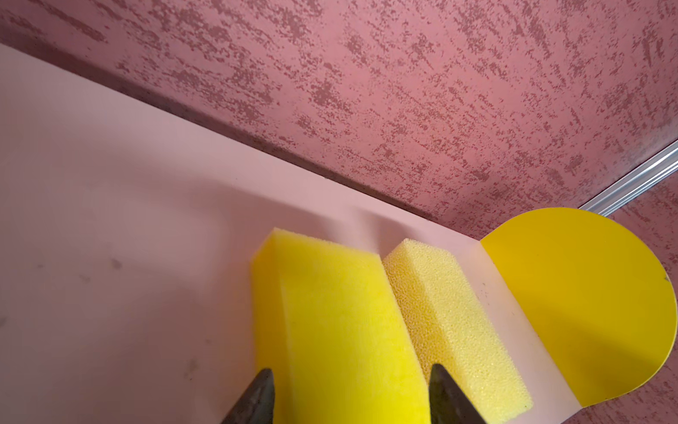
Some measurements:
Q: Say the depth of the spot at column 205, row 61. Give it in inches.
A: The spot at column 205, row 61 sits about 10.1 inches away.
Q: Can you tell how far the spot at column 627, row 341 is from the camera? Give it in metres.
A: Its depth is about 0.271 metres.
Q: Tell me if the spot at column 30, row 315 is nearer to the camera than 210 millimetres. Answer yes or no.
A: Yes
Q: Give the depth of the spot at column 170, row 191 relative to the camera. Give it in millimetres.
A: About 145 millimetres.
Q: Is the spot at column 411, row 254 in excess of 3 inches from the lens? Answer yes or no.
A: Yes
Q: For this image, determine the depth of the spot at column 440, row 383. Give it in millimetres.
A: Maybe 81 millimetres.
